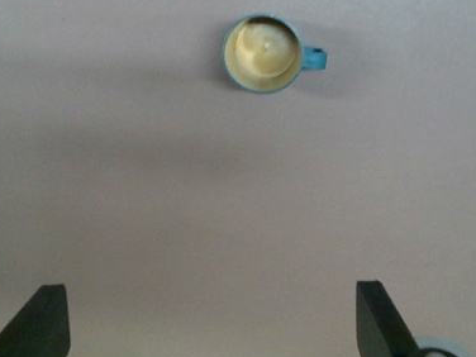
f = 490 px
What's the left-right, up-down, front-back correction to get the jaws on the cup in centimeters? Round it. -> 4 to the right / 8 up / 43 forward
